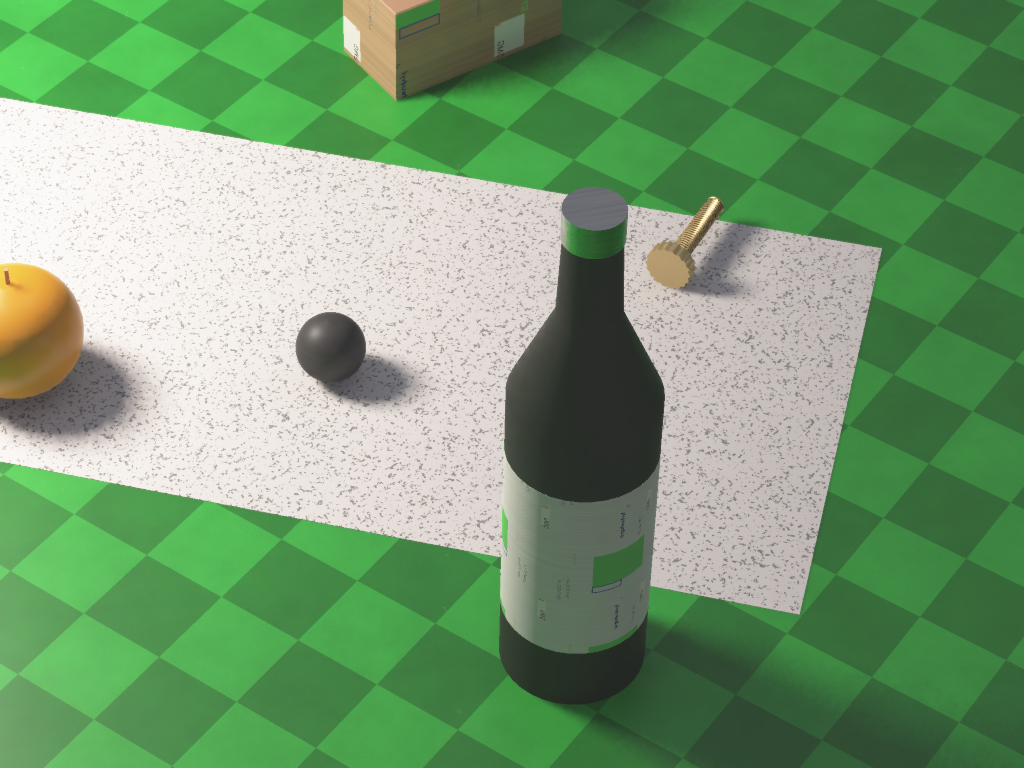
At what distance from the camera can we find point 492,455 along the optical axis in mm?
1599

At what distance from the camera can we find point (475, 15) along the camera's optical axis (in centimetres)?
181.8

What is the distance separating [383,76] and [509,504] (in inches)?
19.63

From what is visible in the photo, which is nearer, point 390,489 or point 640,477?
point 640,477

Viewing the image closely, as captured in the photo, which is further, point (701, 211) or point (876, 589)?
point (701, 211)

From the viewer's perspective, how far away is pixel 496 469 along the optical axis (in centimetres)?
159.2

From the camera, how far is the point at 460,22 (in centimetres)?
181.4

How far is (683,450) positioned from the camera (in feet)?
5.266

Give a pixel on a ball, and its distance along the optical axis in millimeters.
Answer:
[330, 347], 1610 millimeters

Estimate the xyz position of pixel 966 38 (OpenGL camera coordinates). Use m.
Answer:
(0.297, 0.226, -1.883)

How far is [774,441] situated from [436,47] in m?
0.372

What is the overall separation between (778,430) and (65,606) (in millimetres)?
408

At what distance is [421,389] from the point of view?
163.6cm

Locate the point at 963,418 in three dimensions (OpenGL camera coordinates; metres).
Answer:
(0.255, -0.020, -1.628)

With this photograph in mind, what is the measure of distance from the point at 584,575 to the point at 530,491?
0.057 m

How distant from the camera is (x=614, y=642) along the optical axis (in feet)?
4.748

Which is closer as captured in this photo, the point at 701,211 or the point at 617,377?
the point at 617,377

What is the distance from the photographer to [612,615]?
1431mm
